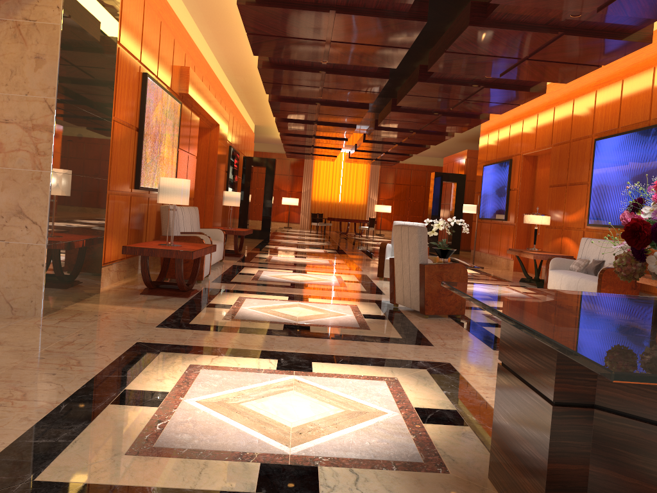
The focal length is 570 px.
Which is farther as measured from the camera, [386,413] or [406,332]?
[406,332]

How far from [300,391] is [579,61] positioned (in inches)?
249

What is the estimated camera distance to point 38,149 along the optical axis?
4621 millimetres

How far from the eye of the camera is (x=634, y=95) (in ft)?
27.8

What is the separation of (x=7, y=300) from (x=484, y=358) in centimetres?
387

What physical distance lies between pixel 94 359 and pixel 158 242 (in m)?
2.97

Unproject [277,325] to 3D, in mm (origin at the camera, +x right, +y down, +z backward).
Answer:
(-453, 905, -5047)

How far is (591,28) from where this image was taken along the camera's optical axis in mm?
6544

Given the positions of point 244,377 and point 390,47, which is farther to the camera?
point 390,47

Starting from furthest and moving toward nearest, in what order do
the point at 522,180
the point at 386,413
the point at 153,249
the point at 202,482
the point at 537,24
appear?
the point at 522,180, the point at 537,24, the point at 153,249, the point at 386,413, the point at 202,482

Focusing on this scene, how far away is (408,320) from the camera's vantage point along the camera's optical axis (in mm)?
5830

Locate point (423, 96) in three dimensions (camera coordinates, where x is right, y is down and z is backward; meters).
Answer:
(1.75, -2.35, -10.51)

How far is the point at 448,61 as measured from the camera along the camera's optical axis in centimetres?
802

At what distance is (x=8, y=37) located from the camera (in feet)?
15.0

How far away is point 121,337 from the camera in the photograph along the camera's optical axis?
4.21m

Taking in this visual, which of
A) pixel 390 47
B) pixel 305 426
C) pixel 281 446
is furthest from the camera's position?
pixel 390 47

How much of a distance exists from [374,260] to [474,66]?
19.0 ft

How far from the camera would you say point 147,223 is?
7801 mm

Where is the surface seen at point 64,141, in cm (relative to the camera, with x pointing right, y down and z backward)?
(-224, -70, -482)

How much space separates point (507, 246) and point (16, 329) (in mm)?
11074

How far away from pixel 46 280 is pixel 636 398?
4.39m

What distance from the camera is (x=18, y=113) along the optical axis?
460cm
